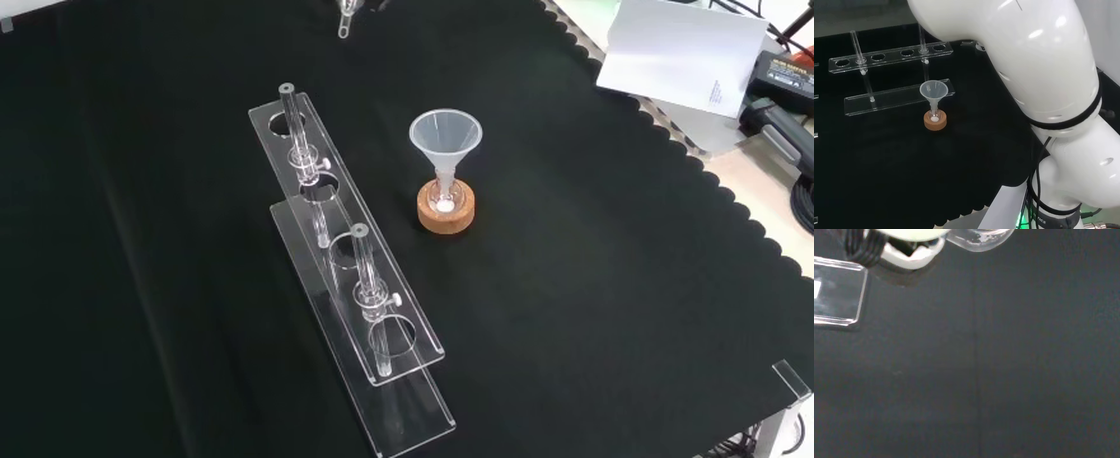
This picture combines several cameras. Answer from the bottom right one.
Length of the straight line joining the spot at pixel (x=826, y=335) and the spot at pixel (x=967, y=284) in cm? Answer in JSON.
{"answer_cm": 21.3}
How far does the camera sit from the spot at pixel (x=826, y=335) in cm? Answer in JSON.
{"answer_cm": 36.6}
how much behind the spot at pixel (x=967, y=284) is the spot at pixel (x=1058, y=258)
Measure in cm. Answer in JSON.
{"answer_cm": 8.2}
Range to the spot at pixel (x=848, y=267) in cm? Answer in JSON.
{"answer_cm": 42.1}
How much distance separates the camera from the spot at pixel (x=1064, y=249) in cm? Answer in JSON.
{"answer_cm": 55.1}
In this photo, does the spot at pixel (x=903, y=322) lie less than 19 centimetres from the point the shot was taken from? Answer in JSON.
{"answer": false}
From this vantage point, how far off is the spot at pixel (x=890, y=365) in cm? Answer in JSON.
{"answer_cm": 36.5}
